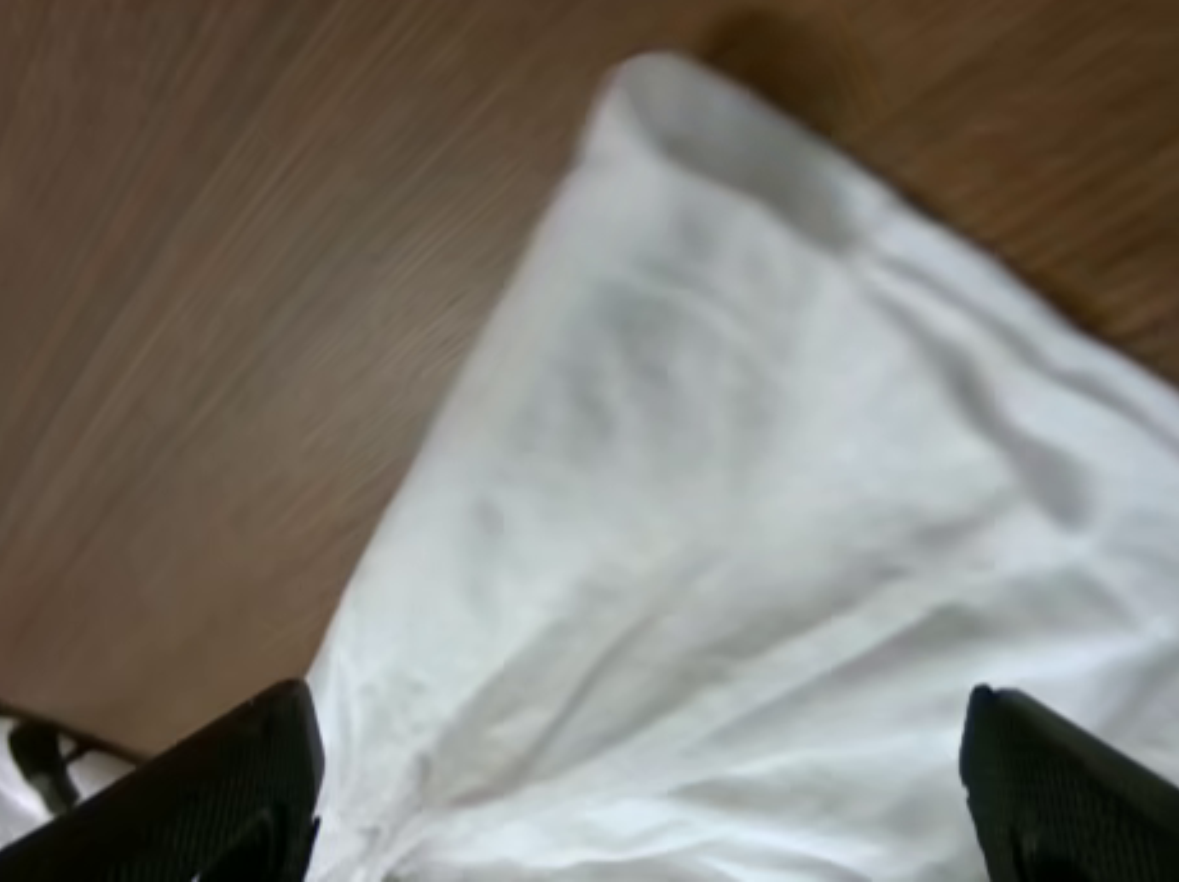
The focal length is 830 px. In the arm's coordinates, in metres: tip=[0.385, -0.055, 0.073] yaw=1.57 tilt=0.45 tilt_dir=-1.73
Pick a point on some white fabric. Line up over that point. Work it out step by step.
White fabric: pixel (801, 499)
Spot straight below the gripper: (842, 461)
Offset right in the picture ≈ -0.008 m
Offset up in the picture ≈ -0.011 m
Picture right, in the arm's axes = (cos(yaw), sin(yaw)) = (cos(1.57), sin(1.57)) = (0.001, 1.000)
Picture up, in the arm's axes = (-sin(yaw), cos(yaw)) = (-1.000, 0.001)
Move = offset right × picture right + offset up × picture up = -0.008 × (0.001, 1.000) + (-0.011) × (-1.000, 0.001) = (0.011, -0.008) m
Goal = tip + move = (0.385, -0.055) + (0.011, -0.008) = (0.396, -0.063) m
Distance to move = √(0.011² + (-0.008)²) = 0.014 m
Lined up already (within 0.02 m)? 0.014 < 0.02, so yes
